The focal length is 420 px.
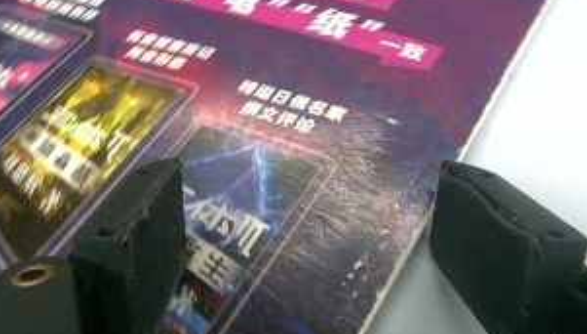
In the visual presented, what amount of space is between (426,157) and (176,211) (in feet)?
0.20

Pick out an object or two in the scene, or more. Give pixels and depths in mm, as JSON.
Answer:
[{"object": "magazine", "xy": [155, 118], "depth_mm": 136}]

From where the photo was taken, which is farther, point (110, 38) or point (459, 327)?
point (110, 38)

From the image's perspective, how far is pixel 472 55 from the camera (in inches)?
5.50

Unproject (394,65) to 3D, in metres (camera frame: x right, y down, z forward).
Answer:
(0.030, -0.030, 0.126)

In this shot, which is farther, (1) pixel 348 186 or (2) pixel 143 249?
(1) pixel 348 186

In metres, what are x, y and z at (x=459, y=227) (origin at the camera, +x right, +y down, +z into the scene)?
(0.033, 0.012, 0.086)

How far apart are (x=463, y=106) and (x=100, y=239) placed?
0.10 meters

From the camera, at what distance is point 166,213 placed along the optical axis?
8.4 cm

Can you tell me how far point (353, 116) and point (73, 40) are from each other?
0.371ft

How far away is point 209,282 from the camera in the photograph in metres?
0.10

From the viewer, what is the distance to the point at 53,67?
0.15 meters

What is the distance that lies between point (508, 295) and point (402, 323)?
0.116ft

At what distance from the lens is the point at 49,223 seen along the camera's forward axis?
4.76 inches

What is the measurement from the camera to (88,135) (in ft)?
0.44

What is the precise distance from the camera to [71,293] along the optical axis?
5.9cm

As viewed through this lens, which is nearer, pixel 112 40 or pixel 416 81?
pixel 416 81

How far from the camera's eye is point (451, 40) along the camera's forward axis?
14.3cm
